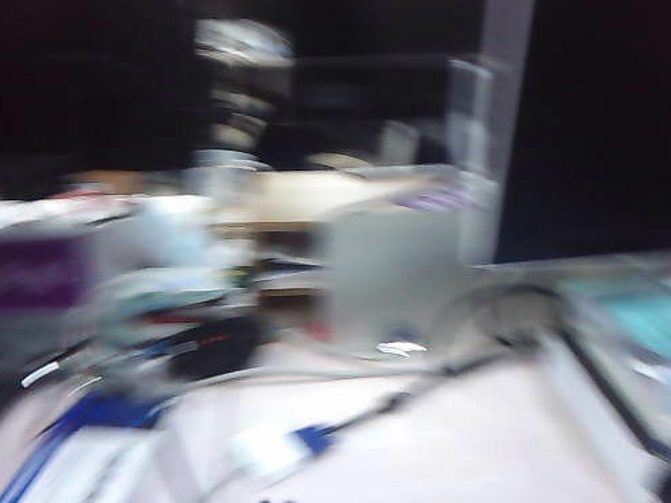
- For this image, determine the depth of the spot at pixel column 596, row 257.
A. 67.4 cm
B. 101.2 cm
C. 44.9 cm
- C.
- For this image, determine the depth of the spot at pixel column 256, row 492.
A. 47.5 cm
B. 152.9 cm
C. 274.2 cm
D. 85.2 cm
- A.
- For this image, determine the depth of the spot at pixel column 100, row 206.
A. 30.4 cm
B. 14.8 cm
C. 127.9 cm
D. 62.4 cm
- D.
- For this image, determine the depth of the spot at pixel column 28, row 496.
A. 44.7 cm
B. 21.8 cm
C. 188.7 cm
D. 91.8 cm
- A.
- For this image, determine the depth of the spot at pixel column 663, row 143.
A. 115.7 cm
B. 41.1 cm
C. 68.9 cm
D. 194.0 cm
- B.
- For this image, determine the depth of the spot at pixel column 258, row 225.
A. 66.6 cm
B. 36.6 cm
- A.
